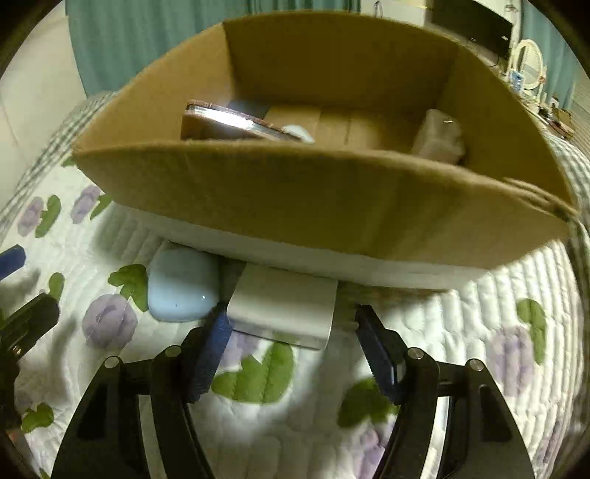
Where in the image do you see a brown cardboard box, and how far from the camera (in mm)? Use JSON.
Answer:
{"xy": [295, 199], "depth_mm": 58}

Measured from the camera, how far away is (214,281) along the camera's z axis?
12.8 centimetres

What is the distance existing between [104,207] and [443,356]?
0.288m

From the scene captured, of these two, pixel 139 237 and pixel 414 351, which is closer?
pixel 414 351

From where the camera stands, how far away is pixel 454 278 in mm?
86

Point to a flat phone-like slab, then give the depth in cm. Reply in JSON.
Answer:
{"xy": [235, 125], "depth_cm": 9.6}

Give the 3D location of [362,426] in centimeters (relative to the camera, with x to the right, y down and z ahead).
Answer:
(3.6, 9.5, 8.9)

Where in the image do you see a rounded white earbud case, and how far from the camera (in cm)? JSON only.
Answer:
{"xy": [181, 285], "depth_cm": 12.4}

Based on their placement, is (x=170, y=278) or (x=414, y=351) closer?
(x=414, y=351)

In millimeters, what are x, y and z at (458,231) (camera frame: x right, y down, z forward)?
(47, -5, 53)

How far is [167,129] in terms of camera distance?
12.9cm

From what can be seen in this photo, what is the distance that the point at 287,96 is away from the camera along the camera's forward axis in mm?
204

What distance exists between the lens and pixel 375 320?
0.322 feet

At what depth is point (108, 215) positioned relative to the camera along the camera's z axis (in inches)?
6.00

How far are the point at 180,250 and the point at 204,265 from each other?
2.4cm

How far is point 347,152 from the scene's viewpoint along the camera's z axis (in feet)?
0.137

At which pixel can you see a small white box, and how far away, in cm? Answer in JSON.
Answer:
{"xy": [441, 137], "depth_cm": 12.1}

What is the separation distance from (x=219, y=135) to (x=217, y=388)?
0.436ft

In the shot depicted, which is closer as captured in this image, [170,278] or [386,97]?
[170,278]

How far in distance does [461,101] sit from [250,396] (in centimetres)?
24.9

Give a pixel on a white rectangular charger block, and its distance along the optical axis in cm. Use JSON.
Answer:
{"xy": [284, 305], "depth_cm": 11.0}

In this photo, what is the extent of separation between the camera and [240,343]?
115mm
